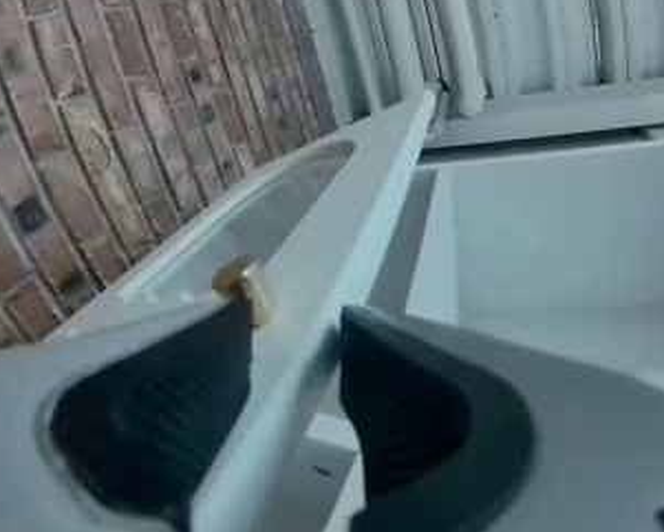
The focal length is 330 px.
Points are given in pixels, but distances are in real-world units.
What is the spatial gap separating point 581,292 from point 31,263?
70.1 centimetres

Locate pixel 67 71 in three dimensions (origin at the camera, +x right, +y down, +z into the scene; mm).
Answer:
(-355, -227, 311)

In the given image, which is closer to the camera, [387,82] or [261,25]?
[261,25]

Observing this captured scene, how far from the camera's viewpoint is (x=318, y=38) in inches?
34.54

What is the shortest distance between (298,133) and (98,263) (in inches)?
23.43

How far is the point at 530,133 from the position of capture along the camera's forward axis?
3.236ft

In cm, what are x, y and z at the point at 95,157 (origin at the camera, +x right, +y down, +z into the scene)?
(-32.8, -12.8, 38.3)

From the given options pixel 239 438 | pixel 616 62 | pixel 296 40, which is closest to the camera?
pixel 239 438

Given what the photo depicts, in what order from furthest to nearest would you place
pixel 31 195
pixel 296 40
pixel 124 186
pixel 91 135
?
pixel 296 40, pixel 124 186, pixel 91 135, pixel 31 195

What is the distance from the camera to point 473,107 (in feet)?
2.685

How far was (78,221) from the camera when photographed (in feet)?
1.253

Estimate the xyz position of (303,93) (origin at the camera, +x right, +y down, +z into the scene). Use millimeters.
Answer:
(-78, -467, 829)

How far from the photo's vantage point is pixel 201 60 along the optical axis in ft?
1.662

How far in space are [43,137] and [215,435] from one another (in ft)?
1.400

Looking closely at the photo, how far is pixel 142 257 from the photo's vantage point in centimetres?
48.1

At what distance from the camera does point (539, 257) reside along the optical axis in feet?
1.329

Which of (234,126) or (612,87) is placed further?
(612,87)

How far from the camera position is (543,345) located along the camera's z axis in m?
0.428

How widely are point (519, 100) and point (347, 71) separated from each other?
661 millimetres

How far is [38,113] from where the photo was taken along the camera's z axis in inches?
11.73

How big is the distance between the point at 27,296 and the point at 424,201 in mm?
504

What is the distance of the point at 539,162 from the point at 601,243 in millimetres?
140

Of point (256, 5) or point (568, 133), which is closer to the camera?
point (256, 5)
